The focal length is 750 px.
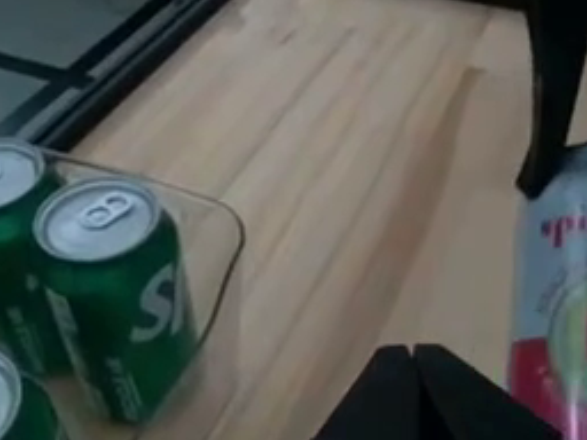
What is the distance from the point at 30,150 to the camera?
366mm

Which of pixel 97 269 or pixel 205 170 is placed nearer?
pixel 97 269

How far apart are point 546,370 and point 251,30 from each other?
0.540m

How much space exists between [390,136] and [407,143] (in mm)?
15

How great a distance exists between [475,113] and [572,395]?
1.360 feet

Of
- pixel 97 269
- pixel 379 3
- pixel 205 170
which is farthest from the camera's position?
pixel 379 3

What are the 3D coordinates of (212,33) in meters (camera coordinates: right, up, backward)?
(-0.074, 0.172, -0.698)

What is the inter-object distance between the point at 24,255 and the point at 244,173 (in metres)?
0.224

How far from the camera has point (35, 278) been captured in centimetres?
35.9

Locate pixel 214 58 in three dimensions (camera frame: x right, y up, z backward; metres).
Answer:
(-0.068, 0.141, -0.664)

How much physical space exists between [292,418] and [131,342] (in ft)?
0.344

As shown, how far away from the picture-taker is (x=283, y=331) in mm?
439

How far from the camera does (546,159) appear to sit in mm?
236

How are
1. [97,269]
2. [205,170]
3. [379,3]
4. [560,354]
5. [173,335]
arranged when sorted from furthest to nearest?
1. [379,3]
2. [205,170]
3. [173,335]
4. [97,269]
5. [560,354]

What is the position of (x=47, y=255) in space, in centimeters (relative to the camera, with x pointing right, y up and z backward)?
(-10.2, -1.5, -31.5)

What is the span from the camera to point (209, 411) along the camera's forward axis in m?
0.400

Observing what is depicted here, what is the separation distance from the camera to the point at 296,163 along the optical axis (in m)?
0.552

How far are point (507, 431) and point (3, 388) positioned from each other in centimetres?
23.1

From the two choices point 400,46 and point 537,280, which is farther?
point 400,46

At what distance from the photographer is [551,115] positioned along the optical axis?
0.229 meters

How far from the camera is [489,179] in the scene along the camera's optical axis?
53.4cm

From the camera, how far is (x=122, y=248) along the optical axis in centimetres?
31.5

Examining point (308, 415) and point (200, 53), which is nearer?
point (308, 415)
